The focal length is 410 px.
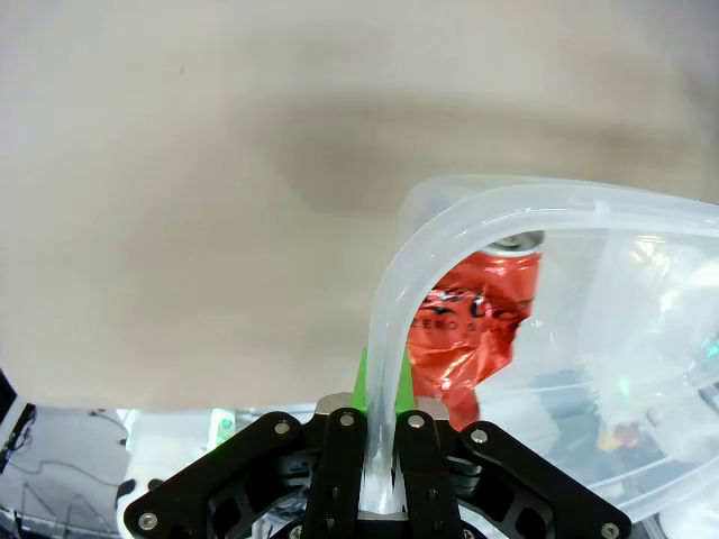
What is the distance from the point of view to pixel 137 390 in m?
0.391

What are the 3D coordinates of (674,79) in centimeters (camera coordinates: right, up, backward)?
(31.3, 19.5, -28.1)

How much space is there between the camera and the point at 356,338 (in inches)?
15.08

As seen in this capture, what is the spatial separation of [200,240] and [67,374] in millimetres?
254

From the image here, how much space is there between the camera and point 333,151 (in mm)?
295

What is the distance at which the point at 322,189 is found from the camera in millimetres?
309

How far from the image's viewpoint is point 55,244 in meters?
0.299

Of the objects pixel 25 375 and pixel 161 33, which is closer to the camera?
pixel 161 33

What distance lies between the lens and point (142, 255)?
317 mm

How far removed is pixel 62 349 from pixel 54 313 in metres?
0.049

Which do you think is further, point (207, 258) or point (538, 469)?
point (207, 258)

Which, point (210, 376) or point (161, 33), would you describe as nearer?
point (161, 33)

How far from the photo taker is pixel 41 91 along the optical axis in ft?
0.765

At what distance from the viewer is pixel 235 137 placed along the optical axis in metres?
0.281

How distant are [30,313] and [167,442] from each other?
0.260 meters

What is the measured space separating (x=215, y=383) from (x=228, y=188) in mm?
209

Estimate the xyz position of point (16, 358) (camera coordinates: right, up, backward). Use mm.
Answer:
(-410, -100, -355)

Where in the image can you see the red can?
(473,330)
